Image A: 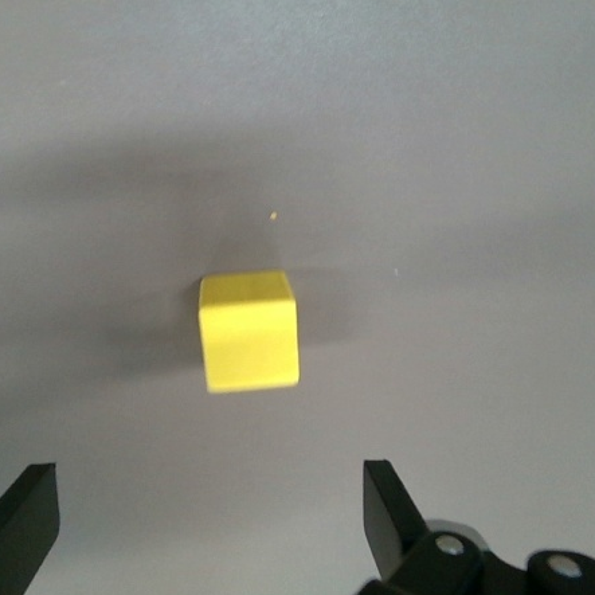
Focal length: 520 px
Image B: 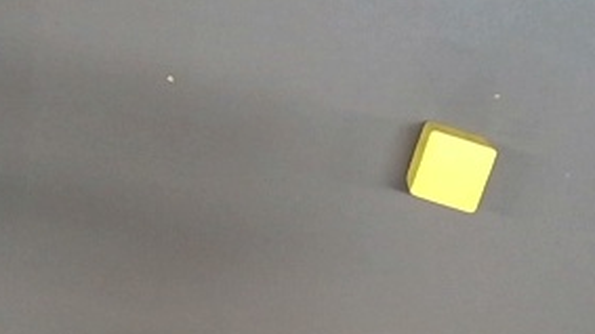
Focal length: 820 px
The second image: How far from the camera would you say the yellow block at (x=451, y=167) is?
576 millimetres.
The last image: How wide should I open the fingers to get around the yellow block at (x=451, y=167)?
58 millimetres.
